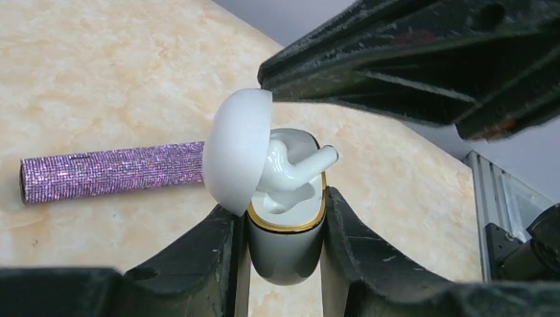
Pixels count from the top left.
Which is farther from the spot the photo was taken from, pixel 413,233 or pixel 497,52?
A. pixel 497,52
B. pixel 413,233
B
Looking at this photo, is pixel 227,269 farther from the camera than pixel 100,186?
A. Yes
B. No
B
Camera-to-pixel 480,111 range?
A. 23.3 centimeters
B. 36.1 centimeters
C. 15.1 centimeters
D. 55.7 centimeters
C
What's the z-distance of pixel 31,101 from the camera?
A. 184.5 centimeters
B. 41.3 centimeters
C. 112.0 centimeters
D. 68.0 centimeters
B
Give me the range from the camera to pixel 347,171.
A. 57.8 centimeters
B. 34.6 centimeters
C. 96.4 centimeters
A
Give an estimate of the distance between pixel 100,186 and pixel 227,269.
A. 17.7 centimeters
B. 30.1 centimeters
B
